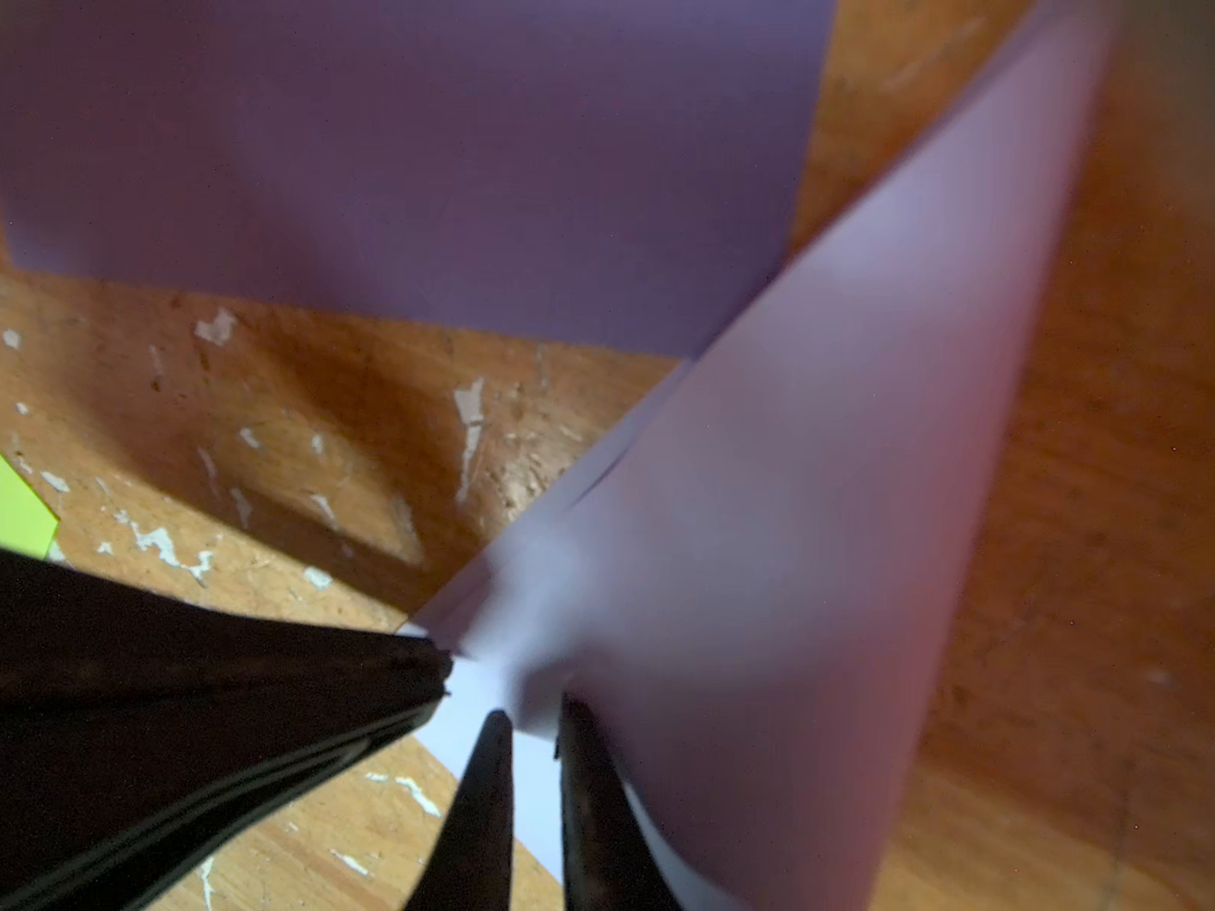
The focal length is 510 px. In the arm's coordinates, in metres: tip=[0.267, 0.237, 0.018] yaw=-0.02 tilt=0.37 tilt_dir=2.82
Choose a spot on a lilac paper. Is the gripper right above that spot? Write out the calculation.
Lilac paper: at (507, 165)
Going straight down, the gripper lands at: (542, 728)
Gap right in the image ≈ -0.007 m
Gap up in the image ≈ 0.089 m
Image right, in the arm's axes = (cos(yaw), sin(yaw)) = (cos(-0.02), sin(-0.02)) = (1.000, -0.020)
Image up, in the arm's axes = (-sin(yaw), cos(yaw)) = (0.020, 1.000)
Move = gap right × image right + gap up × image up = -0.007 × (1.000, -0.020) + 0.089 × (0.020, 1.000) = (-0.005, 0.089) m
Target = tip + move = (0.267, 0.237) + (-0.005, 0.089) = (0.262, 0.326) m
Distance to move = √((-0.005)² + 0.089²) = 0.089 m
Lined up (within 0.02 m)? 0.089 ≥ 0.02, so no
